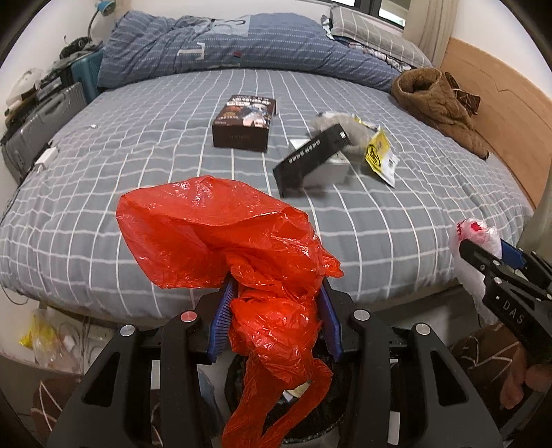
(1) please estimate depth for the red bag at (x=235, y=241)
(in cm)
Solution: Along the camera's viewing axis, the red bag at (x=235, y=241) is 9.4 centimetres out.
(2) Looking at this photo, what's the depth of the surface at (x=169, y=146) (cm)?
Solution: The surface at (x=169, y=146) is at a depth of 32.3 centimetres.
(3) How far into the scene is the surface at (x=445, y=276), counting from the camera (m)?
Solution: In camera coordinates, the surface at (x=445, y=276) has a depth of 0.267 metres.
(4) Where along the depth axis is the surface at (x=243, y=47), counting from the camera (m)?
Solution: The distance from the camera to the surface at (x=243, y=47) is 0.646 metres.
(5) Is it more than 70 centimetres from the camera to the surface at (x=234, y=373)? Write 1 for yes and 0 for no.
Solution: 0
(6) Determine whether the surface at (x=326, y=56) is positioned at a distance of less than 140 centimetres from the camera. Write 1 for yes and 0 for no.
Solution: 1
